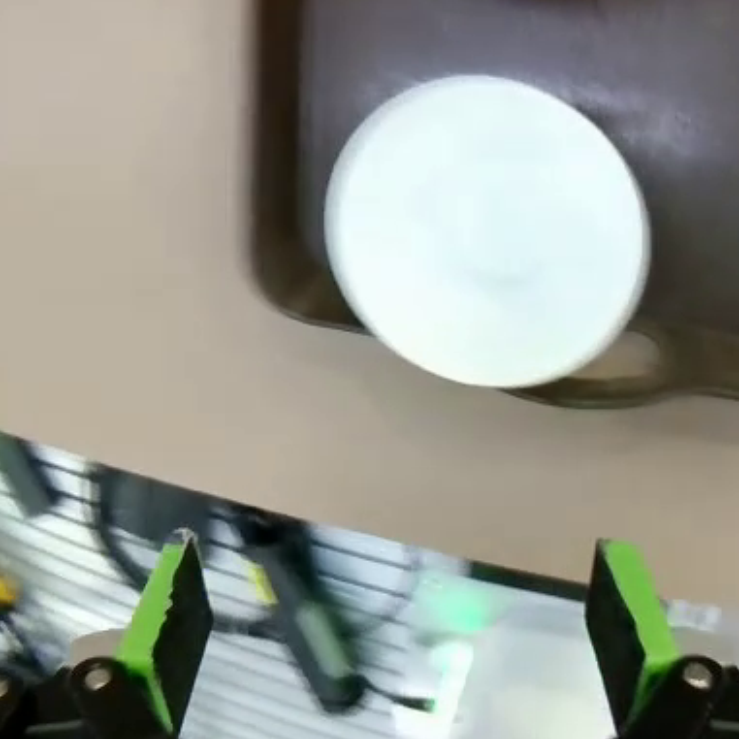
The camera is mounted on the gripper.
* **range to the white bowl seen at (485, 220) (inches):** 9.7
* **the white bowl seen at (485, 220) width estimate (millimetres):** 118
